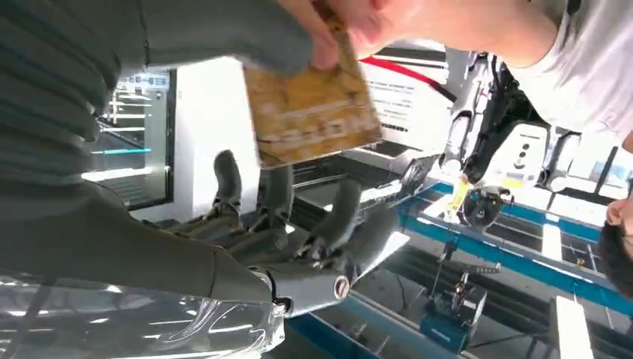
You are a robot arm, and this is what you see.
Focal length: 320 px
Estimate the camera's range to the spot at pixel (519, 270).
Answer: 3.43 m
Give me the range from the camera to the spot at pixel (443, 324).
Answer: 1.85 m
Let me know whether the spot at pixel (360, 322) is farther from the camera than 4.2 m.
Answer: no
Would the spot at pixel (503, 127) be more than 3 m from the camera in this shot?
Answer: no
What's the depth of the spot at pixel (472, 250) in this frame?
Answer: 3.63 m
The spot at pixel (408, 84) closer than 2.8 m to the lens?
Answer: no
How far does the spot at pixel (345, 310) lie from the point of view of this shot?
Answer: 2.35 m
